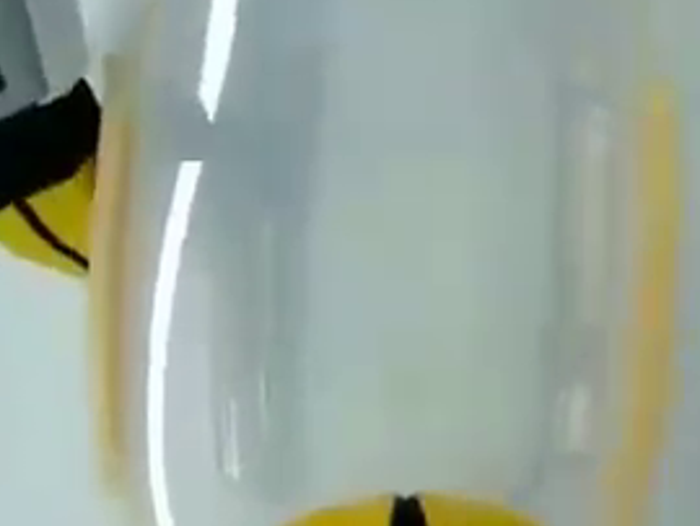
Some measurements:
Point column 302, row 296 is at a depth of 19.8 centimetres.
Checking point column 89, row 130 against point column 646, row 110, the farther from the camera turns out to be point column 646, row 110.
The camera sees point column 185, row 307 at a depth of 20.2 centimetres.
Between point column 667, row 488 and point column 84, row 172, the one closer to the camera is point column 84, row 172.
